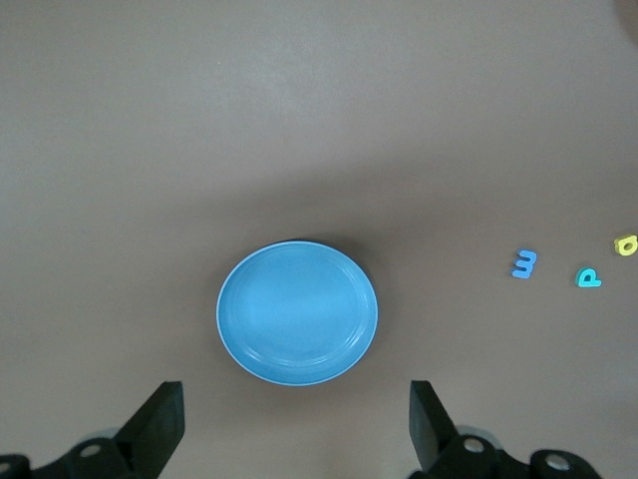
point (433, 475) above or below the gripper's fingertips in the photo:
below
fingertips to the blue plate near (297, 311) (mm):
329
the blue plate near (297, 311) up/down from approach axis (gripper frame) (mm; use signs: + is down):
53
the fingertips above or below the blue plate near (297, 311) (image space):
below
